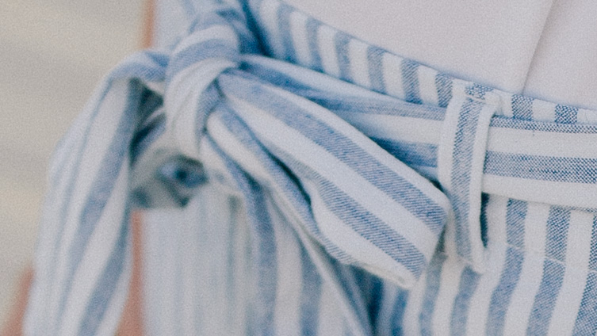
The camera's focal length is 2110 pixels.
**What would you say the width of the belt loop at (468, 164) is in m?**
0.014 m

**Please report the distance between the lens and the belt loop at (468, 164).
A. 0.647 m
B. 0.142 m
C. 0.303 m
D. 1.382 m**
A

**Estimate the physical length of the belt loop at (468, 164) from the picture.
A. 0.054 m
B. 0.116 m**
A

